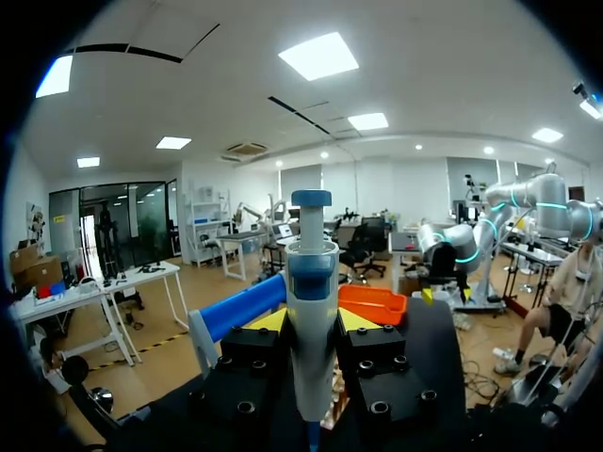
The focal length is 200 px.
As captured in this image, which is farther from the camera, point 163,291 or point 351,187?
point 351,187

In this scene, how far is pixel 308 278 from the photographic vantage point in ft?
0.275

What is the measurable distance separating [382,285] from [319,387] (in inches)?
116.41

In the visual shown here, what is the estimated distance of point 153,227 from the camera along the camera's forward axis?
4287mm

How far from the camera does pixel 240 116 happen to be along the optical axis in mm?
2442

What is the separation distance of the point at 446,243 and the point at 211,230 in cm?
502.4

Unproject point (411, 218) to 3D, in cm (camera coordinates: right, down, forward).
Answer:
(263.5, -45.1, 484.8)

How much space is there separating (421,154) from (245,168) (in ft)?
16.279

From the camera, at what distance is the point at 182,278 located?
10.688ft

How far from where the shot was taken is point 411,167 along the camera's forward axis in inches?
182.95

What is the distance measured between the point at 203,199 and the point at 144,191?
6.554 ft

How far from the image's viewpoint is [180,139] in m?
2.664

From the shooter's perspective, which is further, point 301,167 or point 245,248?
point 301,167

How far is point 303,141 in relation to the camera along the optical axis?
4.023 m

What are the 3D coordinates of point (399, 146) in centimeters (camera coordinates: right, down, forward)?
(198.7, -204.5, 393.8)

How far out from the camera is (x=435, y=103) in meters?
1.906

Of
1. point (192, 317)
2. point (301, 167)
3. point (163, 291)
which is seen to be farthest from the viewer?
point (301, 167)

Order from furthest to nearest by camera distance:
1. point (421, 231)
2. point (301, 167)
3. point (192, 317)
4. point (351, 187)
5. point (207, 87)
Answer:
point (301, 167) > point (351, 187) > point (207, 87) > point (421, 231) > point (192, 317)

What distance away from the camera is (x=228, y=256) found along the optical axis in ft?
15.470

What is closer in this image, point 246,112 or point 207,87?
point 207,87

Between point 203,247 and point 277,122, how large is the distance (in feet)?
10.221

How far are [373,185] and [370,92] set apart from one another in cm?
334.2

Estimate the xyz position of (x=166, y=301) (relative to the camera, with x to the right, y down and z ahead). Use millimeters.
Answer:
(-2152, 975, 2269)
